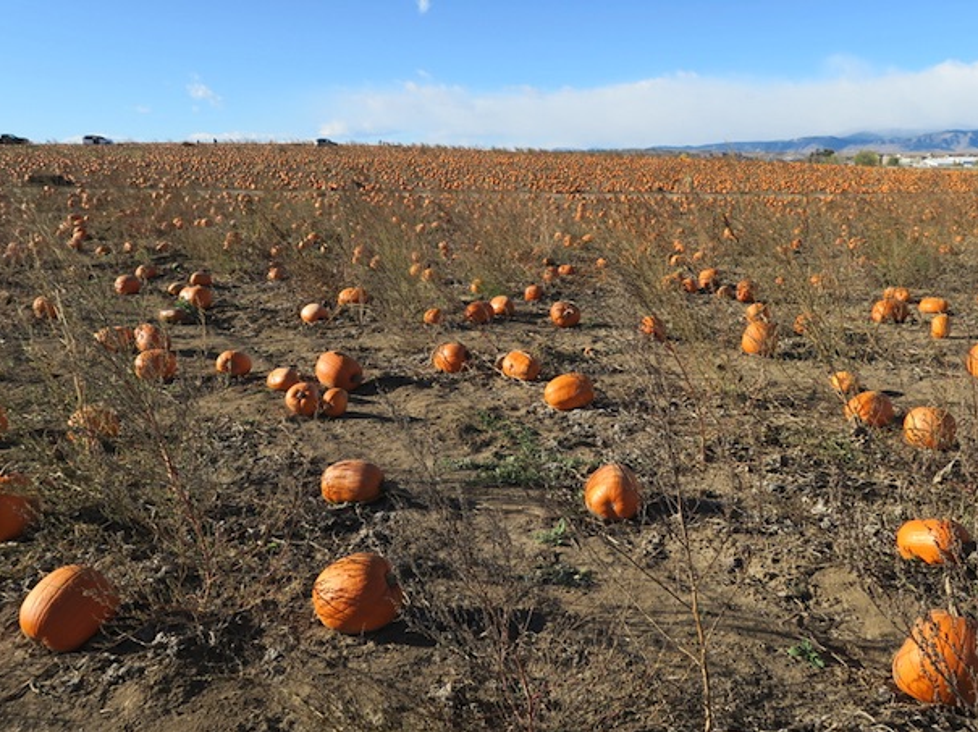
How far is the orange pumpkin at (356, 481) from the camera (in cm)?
386.5
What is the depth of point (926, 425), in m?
4.004
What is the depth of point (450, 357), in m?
6.039
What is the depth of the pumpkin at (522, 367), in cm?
584.4
